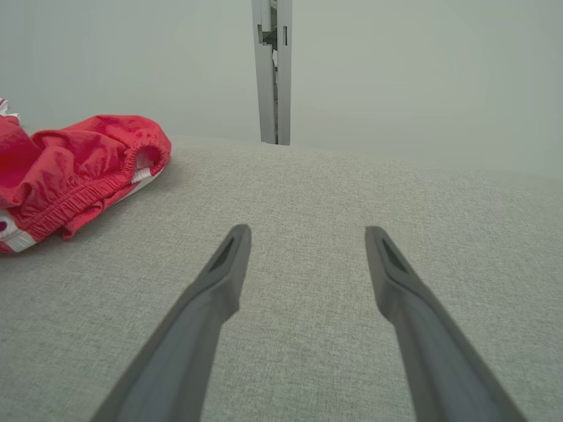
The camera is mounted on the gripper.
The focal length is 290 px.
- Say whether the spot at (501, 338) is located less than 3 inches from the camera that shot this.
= nope
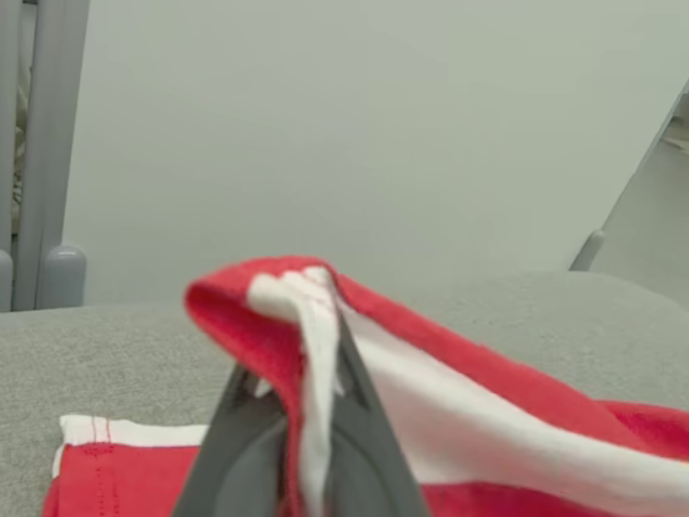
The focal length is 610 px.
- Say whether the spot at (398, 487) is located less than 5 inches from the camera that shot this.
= yep
